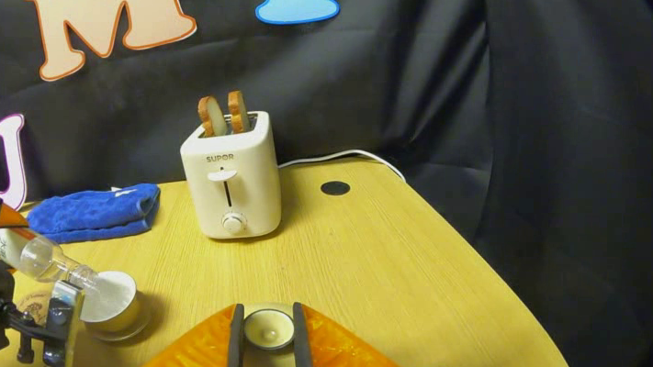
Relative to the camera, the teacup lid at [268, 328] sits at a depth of 12.3 cm.
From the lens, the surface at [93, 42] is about 41.4 cm away.
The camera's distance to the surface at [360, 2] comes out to 49.0 cm.
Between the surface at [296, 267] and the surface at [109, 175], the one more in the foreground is the surface at [296, 267].
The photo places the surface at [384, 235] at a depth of 41.4 cm.
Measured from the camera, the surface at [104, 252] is 37.9 cm away.
